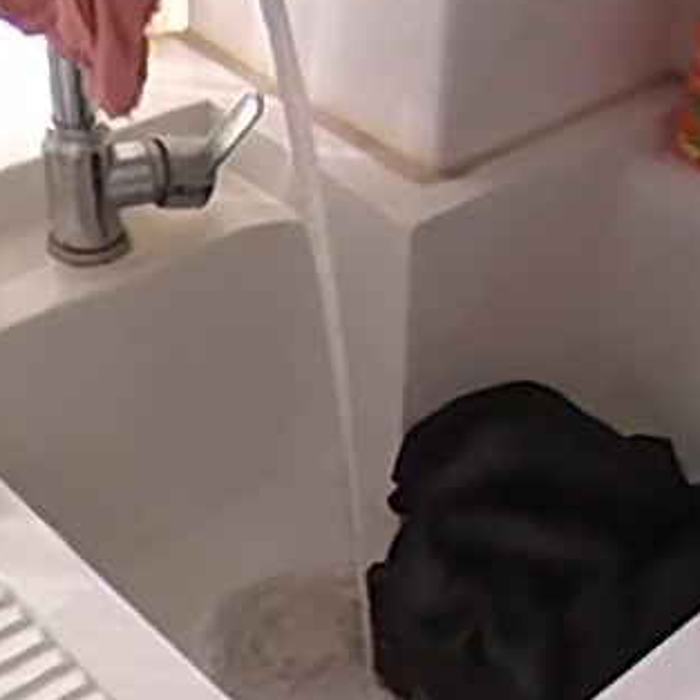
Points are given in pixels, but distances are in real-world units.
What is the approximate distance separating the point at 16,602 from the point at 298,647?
0.218 m

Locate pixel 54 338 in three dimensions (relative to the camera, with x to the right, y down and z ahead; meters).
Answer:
(-0.170, -0.007, 0.803)

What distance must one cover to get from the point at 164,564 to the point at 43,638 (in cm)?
21.0

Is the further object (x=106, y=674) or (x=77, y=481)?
(x=77, y=481)

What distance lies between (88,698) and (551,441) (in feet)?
0.932

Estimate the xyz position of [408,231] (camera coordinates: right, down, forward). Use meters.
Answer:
(0.035, -0.070, 0.808)

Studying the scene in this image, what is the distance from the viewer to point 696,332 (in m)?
0.874

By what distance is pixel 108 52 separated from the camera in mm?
653

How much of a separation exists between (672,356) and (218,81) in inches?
14.07

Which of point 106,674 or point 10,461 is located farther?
point 10,461

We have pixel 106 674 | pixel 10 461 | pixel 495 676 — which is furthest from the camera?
pixel 10 461

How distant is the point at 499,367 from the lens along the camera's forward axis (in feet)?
3.054

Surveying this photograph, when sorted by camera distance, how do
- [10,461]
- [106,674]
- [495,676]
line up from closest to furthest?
[106,674] < [495,676] < [10,461]

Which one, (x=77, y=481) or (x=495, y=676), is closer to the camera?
(x=495, y=676)

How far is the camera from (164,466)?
840mm

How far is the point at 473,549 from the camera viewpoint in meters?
0.726

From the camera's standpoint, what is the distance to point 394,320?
2.748ft

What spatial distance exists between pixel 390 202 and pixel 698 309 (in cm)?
21.3

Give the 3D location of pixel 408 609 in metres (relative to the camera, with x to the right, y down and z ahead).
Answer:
(0.033, 0.145, 0.772)

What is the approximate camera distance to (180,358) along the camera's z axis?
85.2 cm

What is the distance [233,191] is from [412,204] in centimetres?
13.0

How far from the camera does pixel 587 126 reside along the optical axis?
0.868 meters

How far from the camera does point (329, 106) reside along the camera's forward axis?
88.8 centimetres
